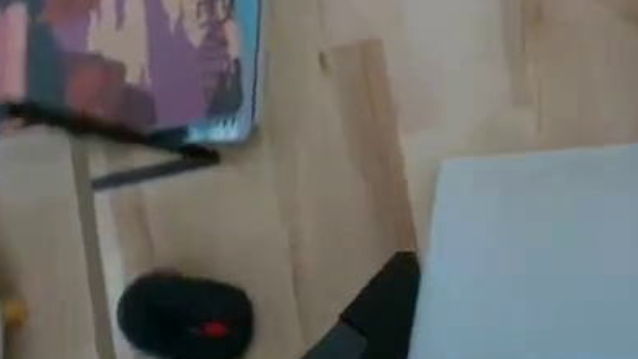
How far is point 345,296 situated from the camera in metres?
0.37

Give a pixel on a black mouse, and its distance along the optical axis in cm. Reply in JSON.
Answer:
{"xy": [181, 322], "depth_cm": 37.1}

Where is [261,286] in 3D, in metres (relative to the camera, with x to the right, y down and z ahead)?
(-0.040, 0.077, 0.387)

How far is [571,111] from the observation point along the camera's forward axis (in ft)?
1.07

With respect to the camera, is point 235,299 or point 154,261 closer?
point 235,299

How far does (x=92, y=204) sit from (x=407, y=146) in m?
0.20

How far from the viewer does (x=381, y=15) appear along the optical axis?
1.208 feet

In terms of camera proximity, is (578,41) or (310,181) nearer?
(578,41)

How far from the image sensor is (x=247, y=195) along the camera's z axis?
0.39 m

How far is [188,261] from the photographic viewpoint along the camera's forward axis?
407mm

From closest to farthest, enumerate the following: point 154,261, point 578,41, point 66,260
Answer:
point 66,260 < point 578,41 < point 154,261

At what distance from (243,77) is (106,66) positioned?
10.8 cm

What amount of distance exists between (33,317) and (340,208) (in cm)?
19.1

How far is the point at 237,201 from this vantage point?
396 millimetres

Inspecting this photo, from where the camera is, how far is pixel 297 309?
0.38 metres

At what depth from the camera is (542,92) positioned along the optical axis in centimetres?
33.2

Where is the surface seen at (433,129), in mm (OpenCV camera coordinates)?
(78, -34, 354)

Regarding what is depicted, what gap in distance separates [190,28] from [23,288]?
20.0cm
